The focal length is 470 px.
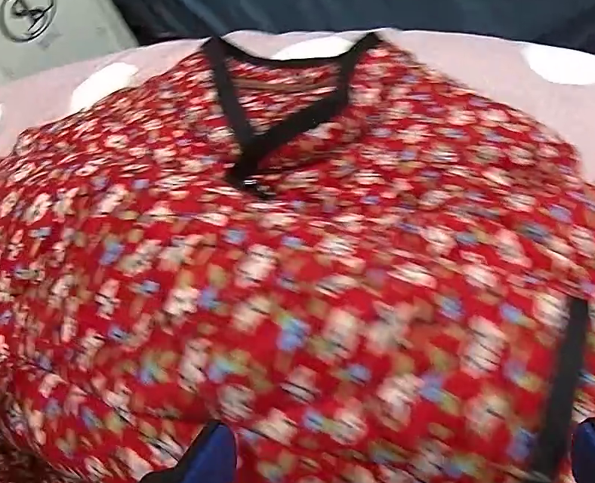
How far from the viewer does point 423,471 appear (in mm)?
139

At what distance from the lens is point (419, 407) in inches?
5.75

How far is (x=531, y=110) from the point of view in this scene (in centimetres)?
28.4

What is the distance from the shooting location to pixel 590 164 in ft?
0.834
